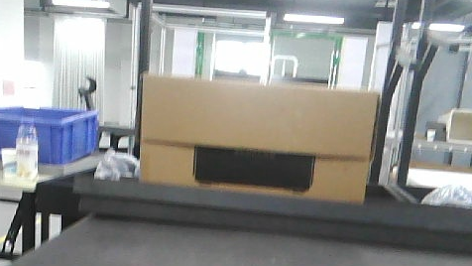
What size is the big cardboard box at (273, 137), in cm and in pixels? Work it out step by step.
True span ≈ 45.6 cm
Opposite edges: (141, 125), (370, 147)
Span in pixels = √((370 - 141)² + (147 - 125)²) = 230 px
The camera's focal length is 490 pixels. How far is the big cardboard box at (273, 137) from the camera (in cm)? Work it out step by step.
Distance from the camera = focal length · true span / span in pixels = 490 · 45.6 / 230 = 97.1 cm
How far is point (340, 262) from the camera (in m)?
0.847
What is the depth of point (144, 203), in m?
1.013
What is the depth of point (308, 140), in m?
0.970
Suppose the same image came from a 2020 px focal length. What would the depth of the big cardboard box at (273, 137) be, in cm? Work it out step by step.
Distance from the camera = focal length · true span / span in pixels = 2020 · 45.6 / 230 = 400.5 cm
